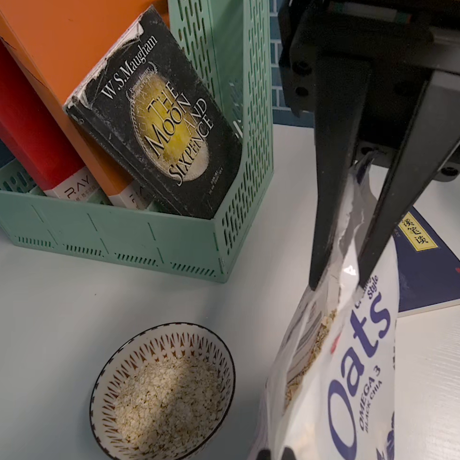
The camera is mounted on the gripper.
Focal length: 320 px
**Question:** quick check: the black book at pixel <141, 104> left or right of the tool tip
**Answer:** left

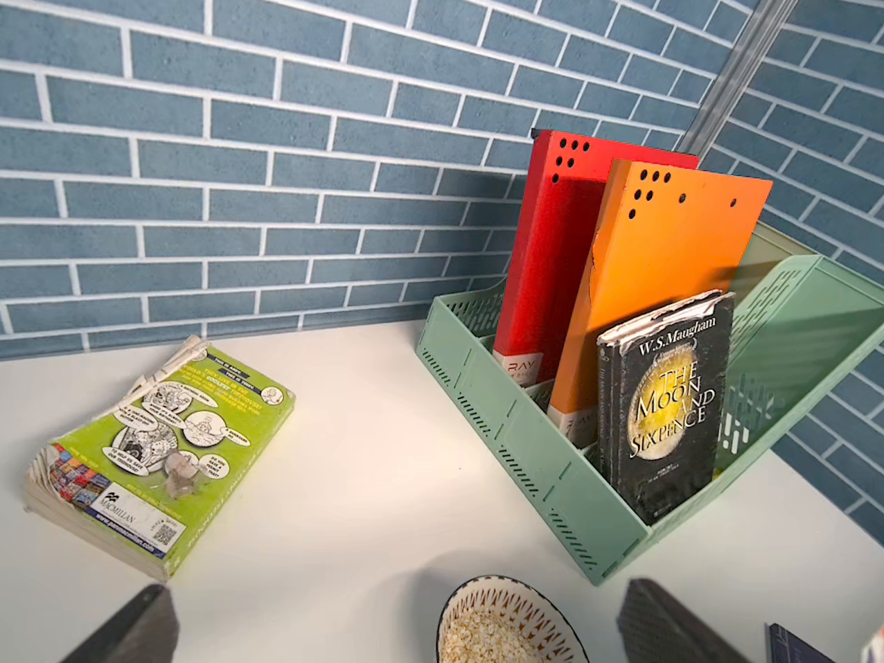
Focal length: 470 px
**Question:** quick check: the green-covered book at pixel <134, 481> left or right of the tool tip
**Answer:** left

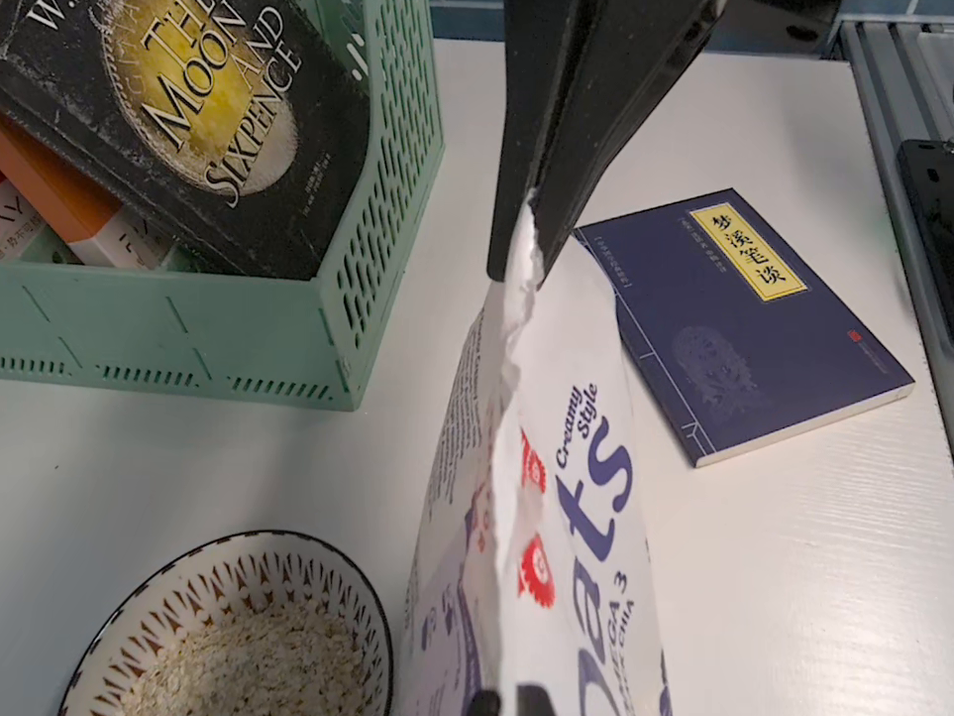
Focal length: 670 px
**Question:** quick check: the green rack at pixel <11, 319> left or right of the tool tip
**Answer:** left

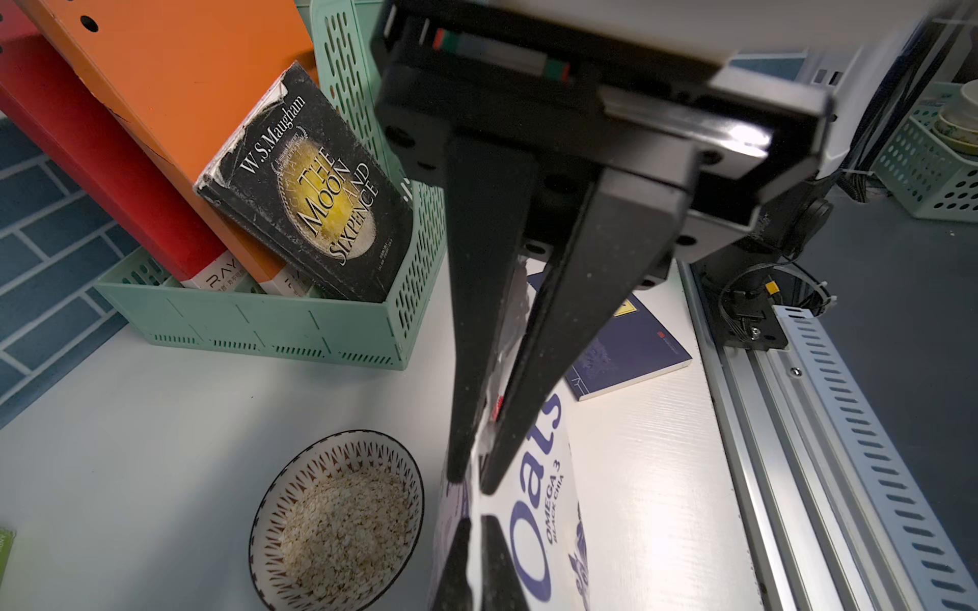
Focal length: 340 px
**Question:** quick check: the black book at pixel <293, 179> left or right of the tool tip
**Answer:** left

